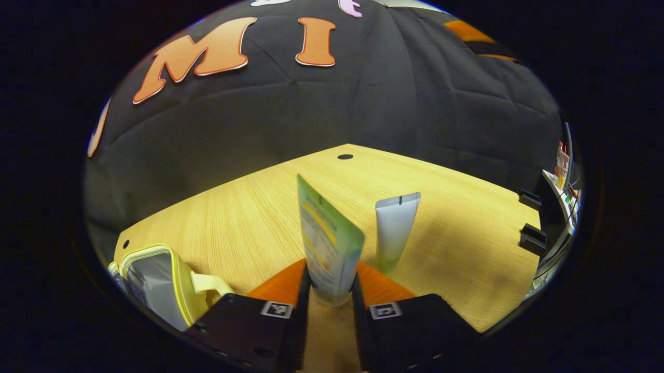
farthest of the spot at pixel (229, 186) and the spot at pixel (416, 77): The spot at pixel (416, 77)
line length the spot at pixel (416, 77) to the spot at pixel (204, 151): 1.02 m
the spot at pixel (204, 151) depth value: 0.38 m
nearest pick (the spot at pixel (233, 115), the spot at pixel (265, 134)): The spot at pixel (233, 115)
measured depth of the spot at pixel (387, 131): 0.78 m
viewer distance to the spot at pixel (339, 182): 0.41 m
